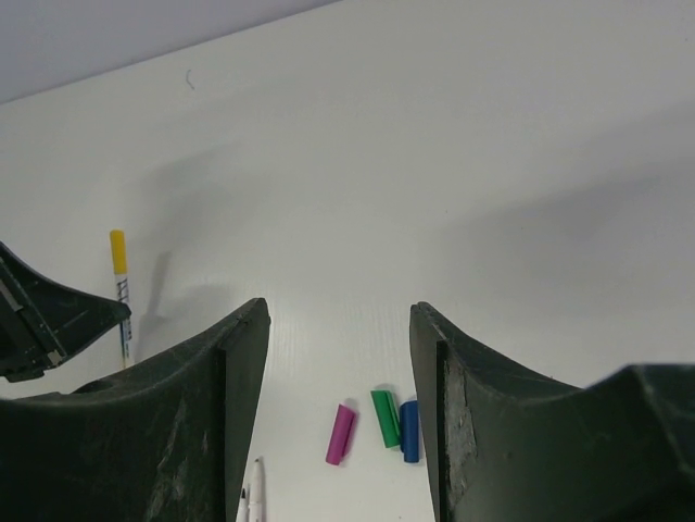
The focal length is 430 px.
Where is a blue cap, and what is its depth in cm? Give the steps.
Pixel: (408, 410)
Edges: (408, 401), (411, 462)
Span in the image = sqrt((411 - 408)^2 + (462 - 401)^2) = 61 px
Real span: about 4.0 cm
Distance = focal length * real span / span in the image = 430 * 4.0 / 61 = 28.2 cm
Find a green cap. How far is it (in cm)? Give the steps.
Pixel: (382, 397)
Edges: (381, 391), (395, 446)
Span in the image = sqrt((395 - 381)^2 + (446 - 391)^2) = 57 px
Real span: about 3.9 cm
Distance = focal length * real span / span in the image = 430 * 3.9 / 57 = 29.4 cm
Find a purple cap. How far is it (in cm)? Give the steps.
Pixel: (345, 418)
Edges: (333, 465), (348, 408)
Span in the image = sqrt((348 - 333)^2 + (465 - 408)^2) = 59 px
Real span: about 4.1 cm
Distance = focal length * real span / span in the image = 430 * 4.1 / 59 = 29.9 cm
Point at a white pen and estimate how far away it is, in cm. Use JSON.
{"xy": [256, 475], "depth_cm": 32.5}
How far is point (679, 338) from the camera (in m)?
0.283
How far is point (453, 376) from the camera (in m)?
0.096
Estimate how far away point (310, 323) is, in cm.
36.0
